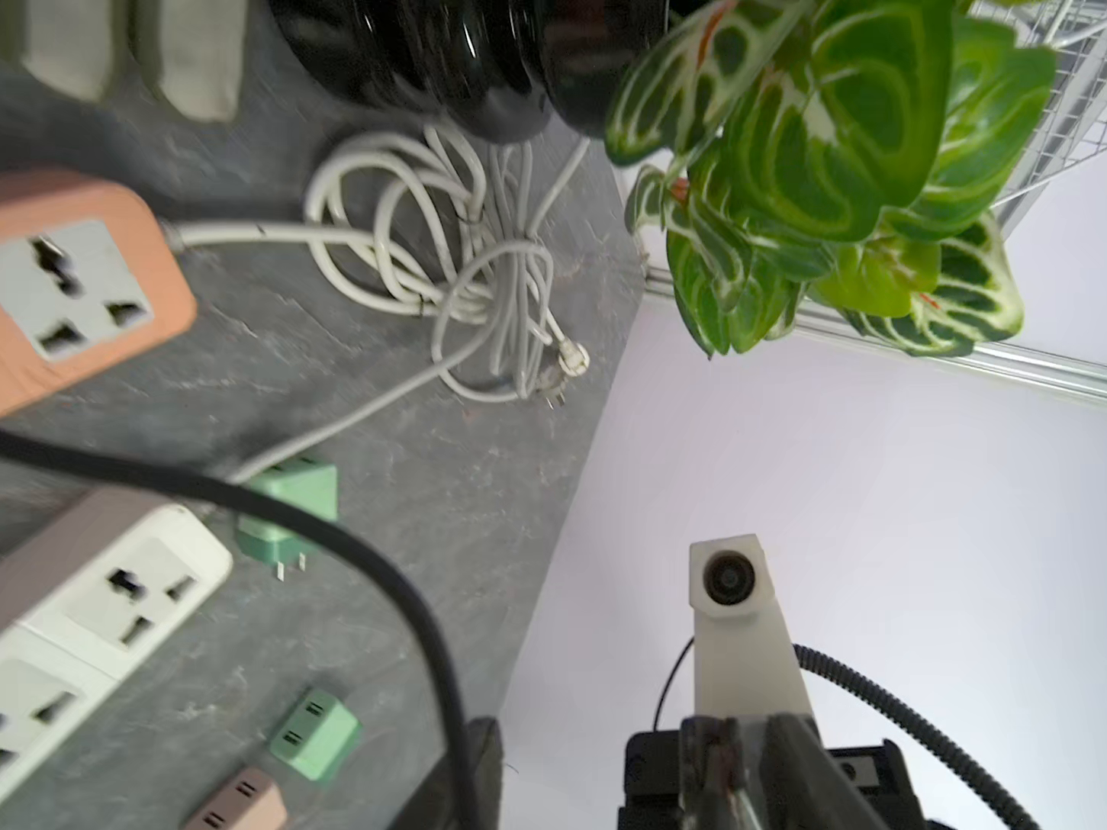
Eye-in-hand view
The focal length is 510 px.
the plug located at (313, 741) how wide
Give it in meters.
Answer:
I'd put it at 0.046 m.
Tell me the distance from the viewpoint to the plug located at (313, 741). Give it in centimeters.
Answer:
The camera is 32.5 cm from the plug located at (313, 741).
